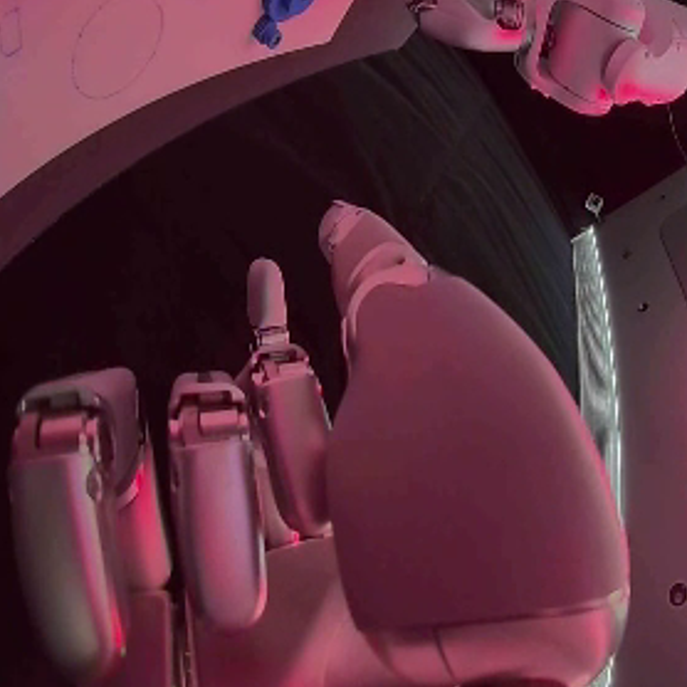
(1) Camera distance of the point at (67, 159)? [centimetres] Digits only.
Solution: 18.3
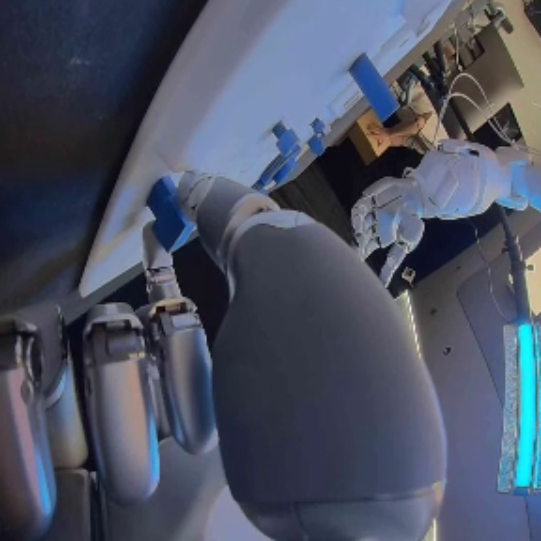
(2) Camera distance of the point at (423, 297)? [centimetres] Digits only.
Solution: 257.2
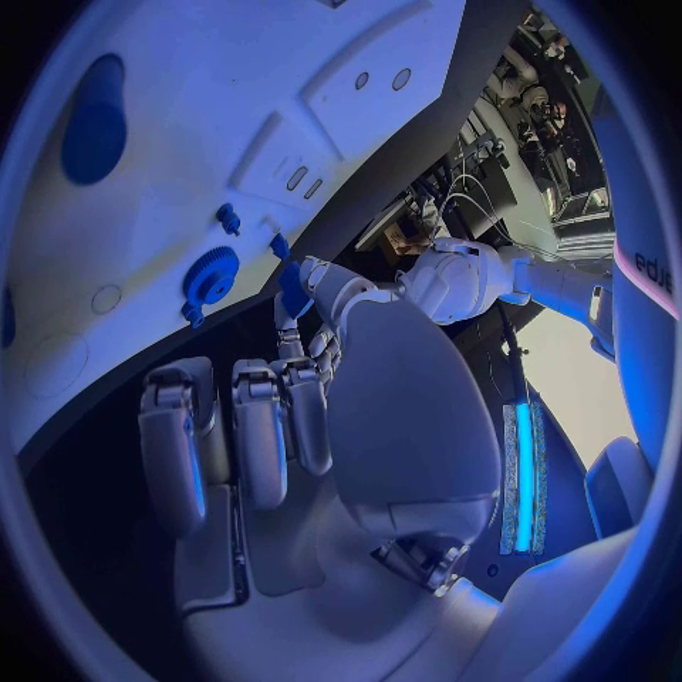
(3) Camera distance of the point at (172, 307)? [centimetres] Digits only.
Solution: 15.2
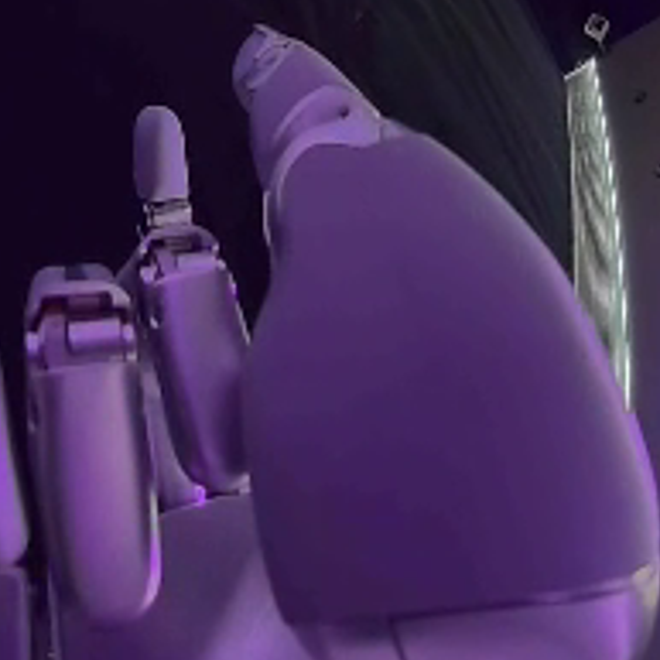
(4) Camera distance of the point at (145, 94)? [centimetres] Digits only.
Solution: 50.0
